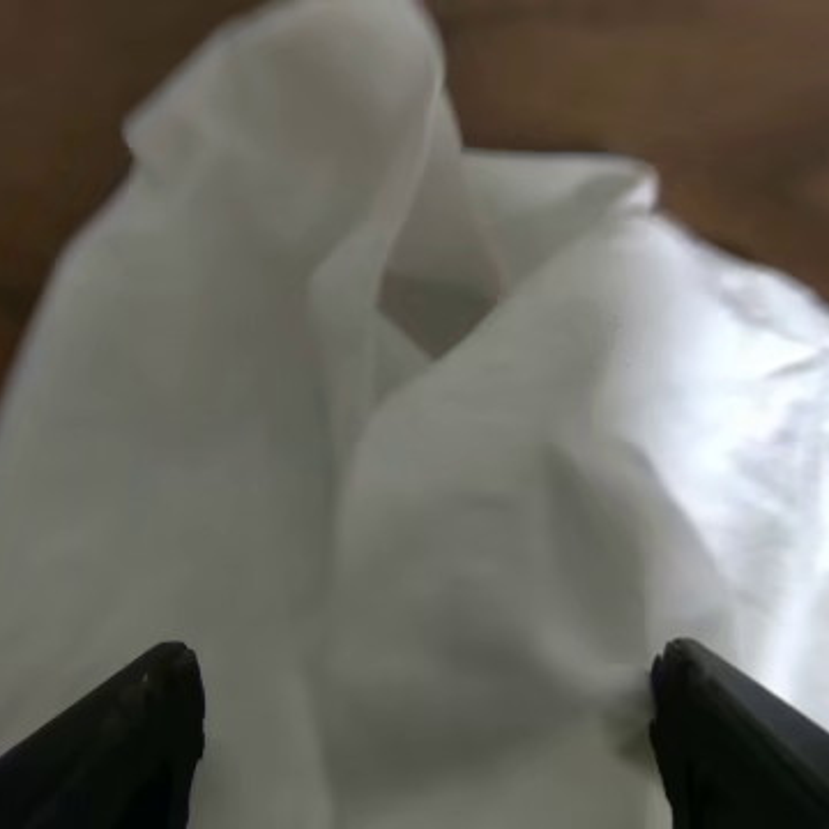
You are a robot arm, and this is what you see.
The camera's distance to the white cloth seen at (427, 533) comes out to 12.8 cm.
